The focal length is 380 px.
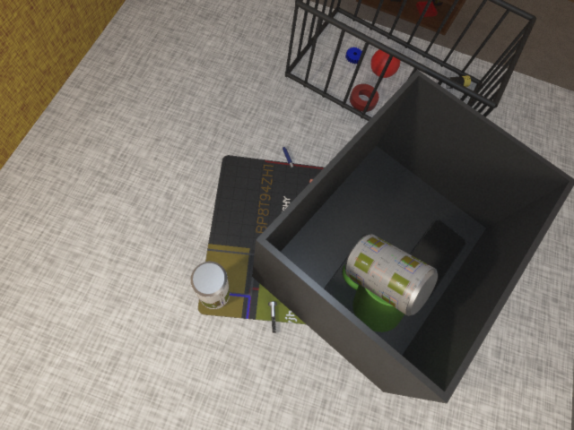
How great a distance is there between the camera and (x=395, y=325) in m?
0.646

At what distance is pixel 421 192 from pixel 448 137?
150 mm

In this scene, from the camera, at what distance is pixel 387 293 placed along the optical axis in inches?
20.29

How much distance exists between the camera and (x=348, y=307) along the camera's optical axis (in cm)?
68.8

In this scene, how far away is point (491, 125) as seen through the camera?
0.609 metres

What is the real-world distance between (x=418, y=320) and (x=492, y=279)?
0.176 meters

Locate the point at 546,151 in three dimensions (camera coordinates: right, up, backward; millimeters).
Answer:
(598, 146, -884)

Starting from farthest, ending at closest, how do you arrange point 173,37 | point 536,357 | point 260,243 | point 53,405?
point 173,37 > point 536,357 > point 53,405 > point 260,243

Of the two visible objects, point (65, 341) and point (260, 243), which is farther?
point (65, 341)

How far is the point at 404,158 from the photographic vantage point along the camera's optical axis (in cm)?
79.9

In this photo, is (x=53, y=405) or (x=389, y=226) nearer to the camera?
(x=53, y=405)

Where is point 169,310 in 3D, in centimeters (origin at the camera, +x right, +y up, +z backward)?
(-20.5, -16.6, -66.6)

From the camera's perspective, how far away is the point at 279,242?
621 millimetres

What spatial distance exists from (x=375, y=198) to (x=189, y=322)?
1.412 ft

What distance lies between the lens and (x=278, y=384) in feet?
2.105

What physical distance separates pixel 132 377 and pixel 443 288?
1.880 ft

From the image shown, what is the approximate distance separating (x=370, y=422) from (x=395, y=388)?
0.369 ft

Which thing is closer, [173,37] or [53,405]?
[53,405]

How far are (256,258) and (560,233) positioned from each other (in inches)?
26.18

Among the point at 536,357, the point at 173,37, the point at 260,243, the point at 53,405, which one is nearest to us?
the point at 260,243

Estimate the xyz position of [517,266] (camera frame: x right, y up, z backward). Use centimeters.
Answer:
(31.7, -7.1, -52.7)

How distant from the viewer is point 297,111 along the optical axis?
85.0 centimetres

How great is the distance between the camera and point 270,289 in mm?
672
